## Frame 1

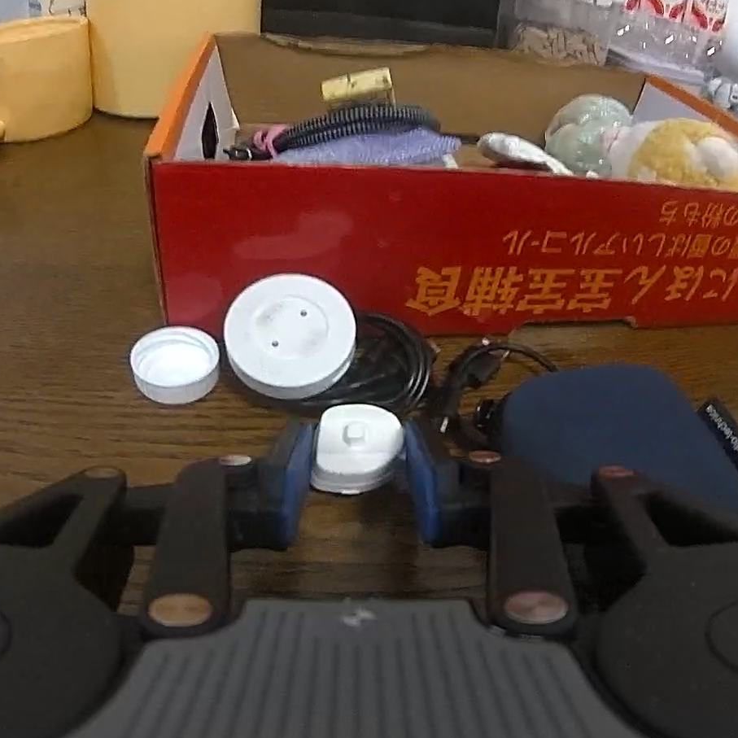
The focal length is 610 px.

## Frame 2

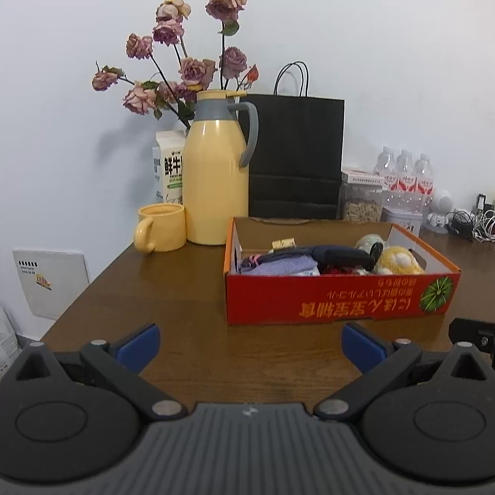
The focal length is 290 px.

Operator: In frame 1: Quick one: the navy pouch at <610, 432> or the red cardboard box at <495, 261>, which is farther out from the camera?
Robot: the red cardboard box
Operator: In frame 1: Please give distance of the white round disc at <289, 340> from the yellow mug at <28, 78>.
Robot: Roughly 316 mm.
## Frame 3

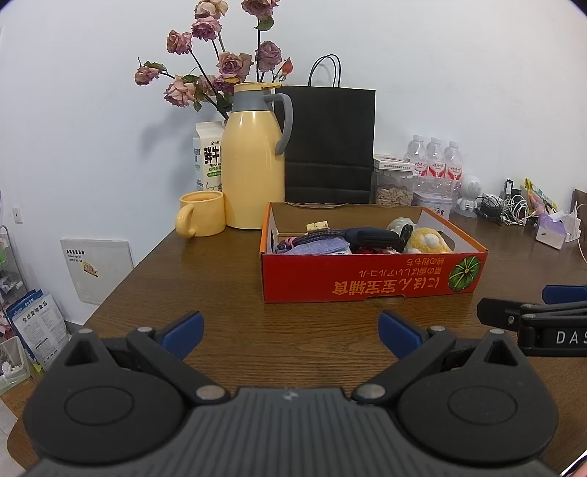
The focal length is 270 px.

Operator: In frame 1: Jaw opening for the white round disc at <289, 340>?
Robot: Roughly 41 mm.
